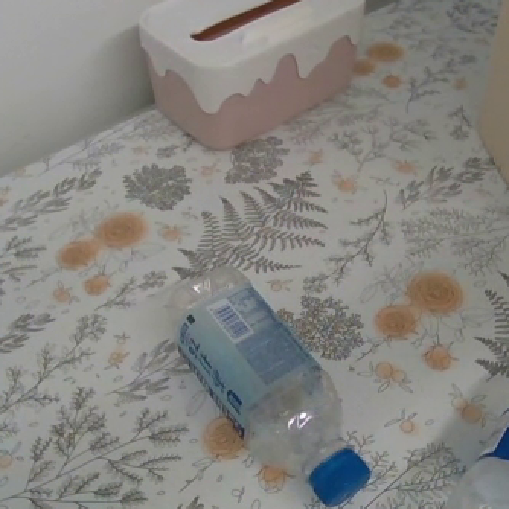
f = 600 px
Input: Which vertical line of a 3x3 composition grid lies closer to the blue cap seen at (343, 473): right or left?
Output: right
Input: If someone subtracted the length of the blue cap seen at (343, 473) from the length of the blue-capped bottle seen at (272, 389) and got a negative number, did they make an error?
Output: yes
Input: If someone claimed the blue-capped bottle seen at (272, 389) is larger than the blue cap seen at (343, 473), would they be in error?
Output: no
